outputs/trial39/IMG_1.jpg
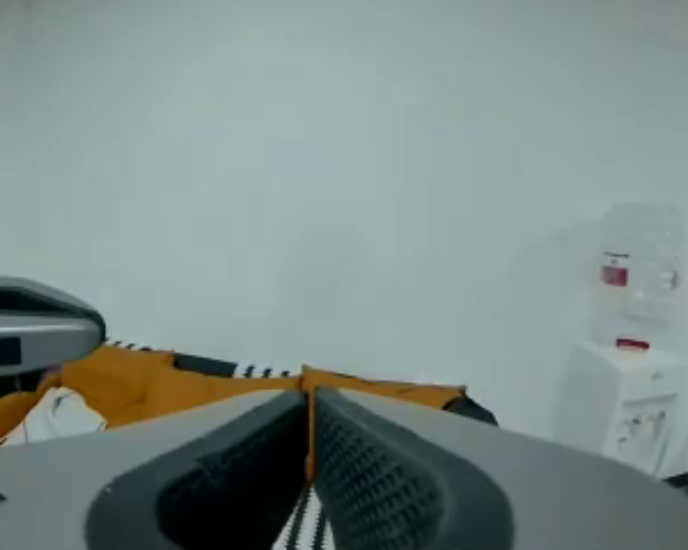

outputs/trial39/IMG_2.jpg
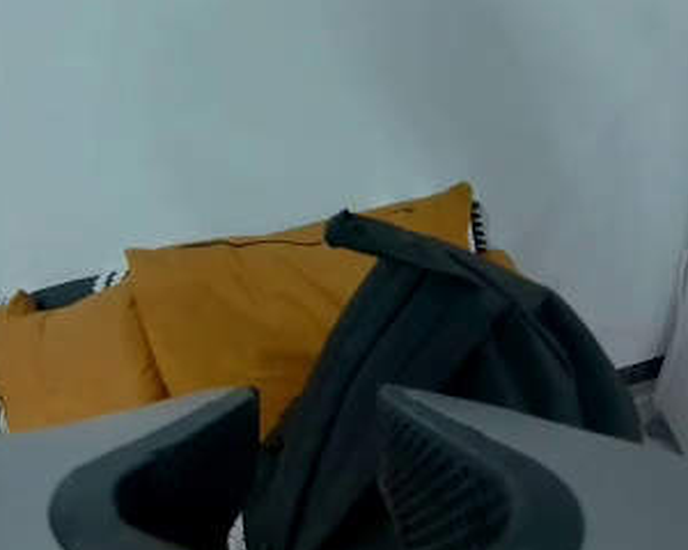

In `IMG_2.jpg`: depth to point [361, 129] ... 0.53 metres
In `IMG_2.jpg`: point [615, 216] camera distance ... 0.56 metres
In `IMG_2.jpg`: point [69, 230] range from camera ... 0.73 metres
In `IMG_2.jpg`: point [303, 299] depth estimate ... 0.46 metres
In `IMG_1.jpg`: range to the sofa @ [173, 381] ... 1.23 metres
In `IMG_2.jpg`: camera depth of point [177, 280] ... 0.50 metres
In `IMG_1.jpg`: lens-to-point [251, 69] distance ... 1.27 metres
